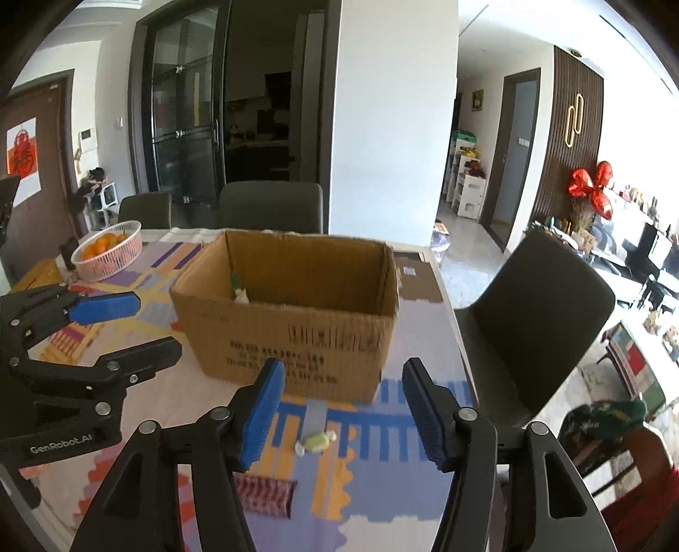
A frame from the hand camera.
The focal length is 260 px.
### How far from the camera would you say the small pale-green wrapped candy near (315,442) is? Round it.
25 centimeters

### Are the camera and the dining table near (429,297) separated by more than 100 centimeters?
no

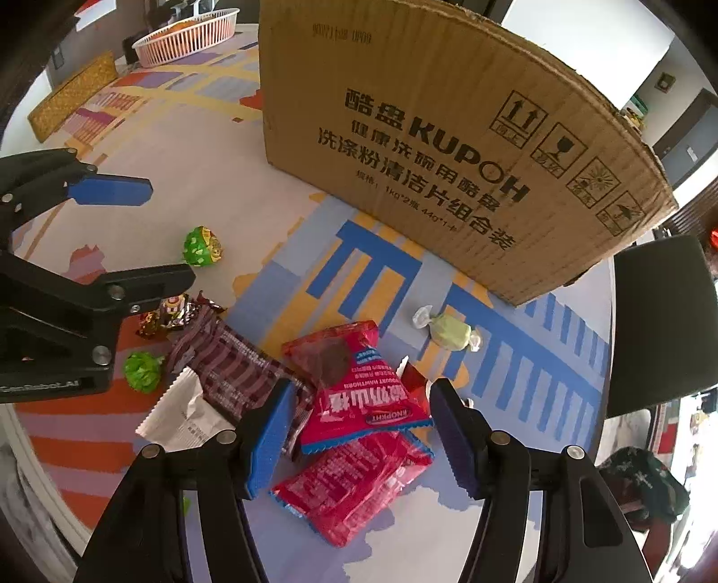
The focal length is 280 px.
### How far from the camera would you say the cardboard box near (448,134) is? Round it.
10 centimeters

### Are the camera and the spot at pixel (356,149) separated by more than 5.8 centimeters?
yes

